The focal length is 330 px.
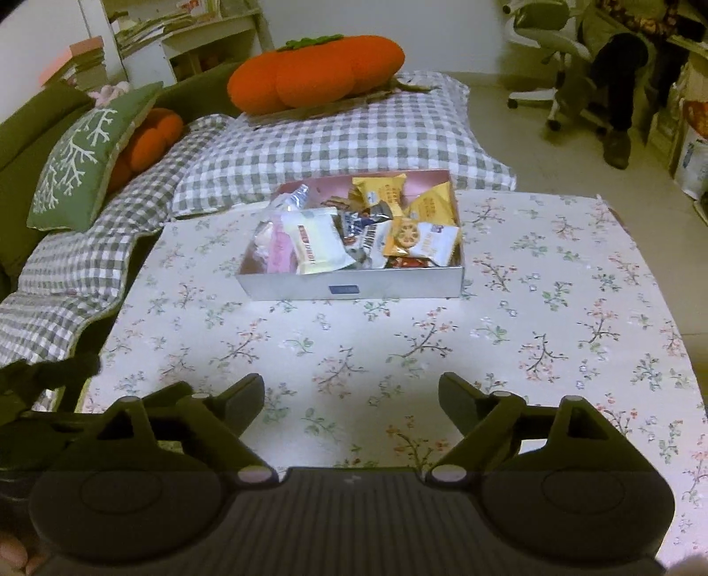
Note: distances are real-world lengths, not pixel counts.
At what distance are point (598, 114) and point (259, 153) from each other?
1724 mm

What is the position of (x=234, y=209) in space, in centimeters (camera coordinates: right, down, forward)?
(-20.0, -15.7, 52.7)

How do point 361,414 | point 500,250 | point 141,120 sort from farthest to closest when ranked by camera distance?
point 141,120 → point 500,250 → point 361,414

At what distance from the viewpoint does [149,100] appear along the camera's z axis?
1.775 ft

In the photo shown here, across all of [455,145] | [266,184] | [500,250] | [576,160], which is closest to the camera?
[500,250]

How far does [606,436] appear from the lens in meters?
0.06

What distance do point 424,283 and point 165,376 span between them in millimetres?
314

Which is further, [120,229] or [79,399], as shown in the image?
[120,229]

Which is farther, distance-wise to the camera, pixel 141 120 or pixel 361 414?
pixel 141 120

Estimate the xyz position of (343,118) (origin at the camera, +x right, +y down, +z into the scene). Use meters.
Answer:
(-0.013, -0.326, 0.526)

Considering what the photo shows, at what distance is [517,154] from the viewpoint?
3.683 ft

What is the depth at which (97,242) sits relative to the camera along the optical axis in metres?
0.45

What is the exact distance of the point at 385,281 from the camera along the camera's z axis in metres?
0.33

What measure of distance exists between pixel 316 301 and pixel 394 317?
0.308 feet

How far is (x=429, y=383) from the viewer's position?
0.28 meters

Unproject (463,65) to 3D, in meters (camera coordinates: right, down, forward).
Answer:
(0.729, -1.525, 1.639)

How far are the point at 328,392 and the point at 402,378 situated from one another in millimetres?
69

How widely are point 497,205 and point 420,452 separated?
352 mm

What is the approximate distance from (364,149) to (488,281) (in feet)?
0.91

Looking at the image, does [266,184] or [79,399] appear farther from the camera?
[266,184]

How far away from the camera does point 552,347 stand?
28.2 centimetres

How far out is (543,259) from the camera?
352 millimetres

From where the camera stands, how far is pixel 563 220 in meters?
0.39
